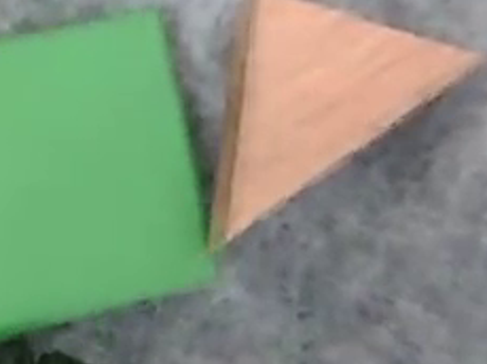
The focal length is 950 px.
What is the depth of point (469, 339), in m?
0.139
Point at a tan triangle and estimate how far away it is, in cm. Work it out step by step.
Pixel: (314, 102)
Edges: (245, 6), (350, 155)
Span in pixels = √((350 − 245)² + (155 − 6)²) = 182 px
Real span ≈ 2.4 cm
Depth = focal length × real span / span in pixels = 950 × 2.4 / 182 = 12.5 cm
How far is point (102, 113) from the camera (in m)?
0.119
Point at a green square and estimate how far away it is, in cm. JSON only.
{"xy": [45, 174], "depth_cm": 11.7}
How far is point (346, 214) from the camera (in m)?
0.134
